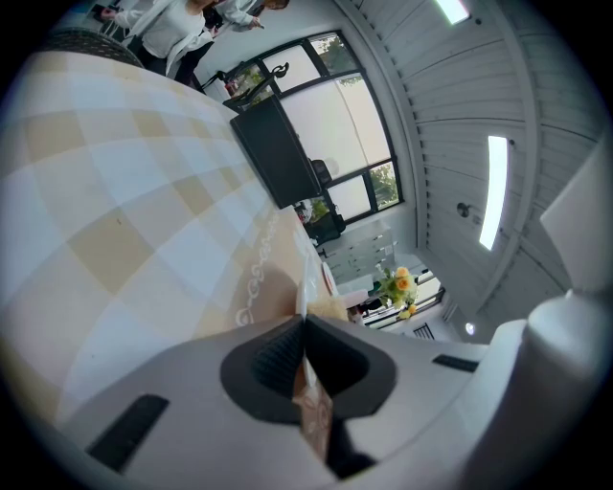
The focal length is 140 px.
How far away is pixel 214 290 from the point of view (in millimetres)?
84

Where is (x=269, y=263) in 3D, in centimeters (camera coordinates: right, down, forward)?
(-4.3, 2.5, 17.4)

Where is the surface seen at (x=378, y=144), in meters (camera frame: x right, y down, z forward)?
(1.349, -1.801, 2.175)

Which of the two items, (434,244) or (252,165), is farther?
(434,244)

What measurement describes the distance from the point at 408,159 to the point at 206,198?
3074mm

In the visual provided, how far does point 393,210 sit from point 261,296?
3.15 meters

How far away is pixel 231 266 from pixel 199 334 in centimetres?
5.7

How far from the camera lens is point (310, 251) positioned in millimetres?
451

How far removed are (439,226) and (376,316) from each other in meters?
2.25

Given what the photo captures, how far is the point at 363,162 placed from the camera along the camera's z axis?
2.35 meters

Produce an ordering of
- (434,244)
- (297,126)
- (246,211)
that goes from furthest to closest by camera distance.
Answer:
1. (434,244)
2. (297,126)
3. (246,211)

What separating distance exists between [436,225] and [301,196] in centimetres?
327.6

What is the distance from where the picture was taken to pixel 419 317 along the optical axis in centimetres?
304.0

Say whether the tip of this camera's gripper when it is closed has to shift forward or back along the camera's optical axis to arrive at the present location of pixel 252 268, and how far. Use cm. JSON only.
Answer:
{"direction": "forward", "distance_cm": 2.6}

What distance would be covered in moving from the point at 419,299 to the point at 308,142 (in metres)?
4.68

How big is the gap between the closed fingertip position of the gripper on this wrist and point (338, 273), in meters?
2.47

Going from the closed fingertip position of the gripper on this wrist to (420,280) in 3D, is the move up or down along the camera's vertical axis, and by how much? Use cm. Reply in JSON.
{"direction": "down", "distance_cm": 92.8}

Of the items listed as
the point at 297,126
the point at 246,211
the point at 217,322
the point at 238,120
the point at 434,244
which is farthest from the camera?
the point at 434,244

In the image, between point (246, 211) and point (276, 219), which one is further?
point (276, 219)

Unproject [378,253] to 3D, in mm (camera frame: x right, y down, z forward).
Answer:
(1295, 172, 2373)

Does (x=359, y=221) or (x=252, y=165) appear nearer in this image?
(x=252, y=165)

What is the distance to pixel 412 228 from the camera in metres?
2.68

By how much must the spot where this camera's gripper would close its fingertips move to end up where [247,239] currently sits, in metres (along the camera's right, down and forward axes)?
(-0.069, -0.057, 0.039)

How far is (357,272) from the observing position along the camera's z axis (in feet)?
8.18

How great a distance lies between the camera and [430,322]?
2804 mm

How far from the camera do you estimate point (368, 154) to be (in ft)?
7.46

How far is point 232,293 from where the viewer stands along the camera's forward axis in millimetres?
98
